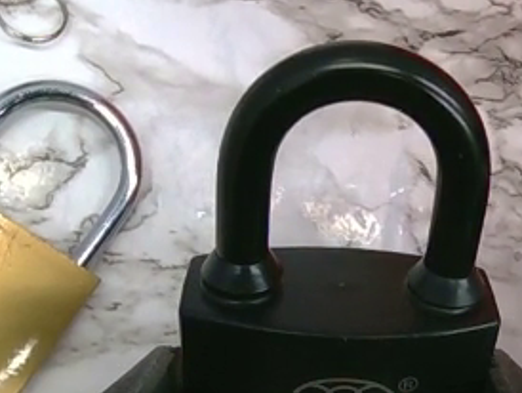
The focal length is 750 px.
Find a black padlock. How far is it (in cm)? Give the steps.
Pixel: (338, 361)
Opposite edges: (185, 287), (490, 287)
Size in pixels = 490 - 185 = 305 px
Real size ≈ 5.2 cm
Distance from the camera = focal length × real size / size in pixels = 750 × 5.2 / 305 = 12.8 cm
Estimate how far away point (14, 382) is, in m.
0.233
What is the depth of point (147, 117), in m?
0.263
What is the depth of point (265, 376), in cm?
12.2
